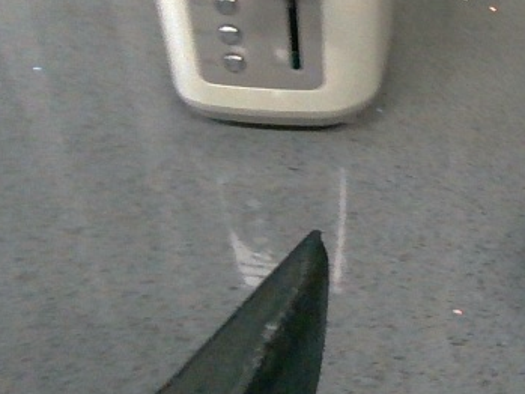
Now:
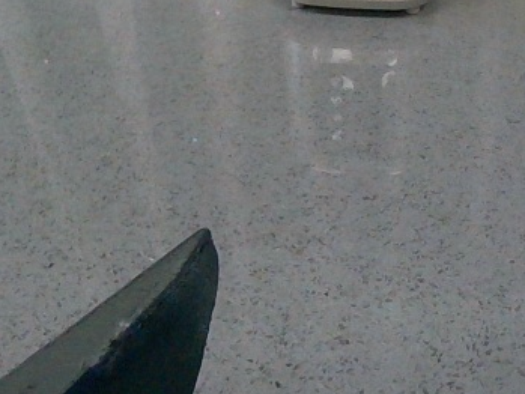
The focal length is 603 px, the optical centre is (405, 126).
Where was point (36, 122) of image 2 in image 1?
out of view
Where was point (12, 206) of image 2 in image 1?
out of view
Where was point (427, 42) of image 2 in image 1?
[360, 180]
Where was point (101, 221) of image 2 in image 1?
out of view
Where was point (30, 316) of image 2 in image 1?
out of view
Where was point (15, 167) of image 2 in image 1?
out of view
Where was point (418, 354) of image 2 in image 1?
out of view
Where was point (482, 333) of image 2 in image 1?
out of view
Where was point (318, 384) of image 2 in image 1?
out of view
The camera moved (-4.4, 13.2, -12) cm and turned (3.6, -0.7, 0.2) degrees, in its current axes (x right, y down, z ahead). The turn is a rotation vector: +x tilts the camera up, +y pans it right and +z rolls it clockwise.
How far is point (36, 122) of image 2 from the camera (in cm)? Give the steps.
Same point in image 1: out of view, so can't triangulate
Depth by eye ≈ 39.2 cm
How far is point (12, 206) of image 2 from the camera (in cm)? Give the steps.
Same point in image 1: out of view, so can't triangulate
Depth by eye ≈ 32.3 cm
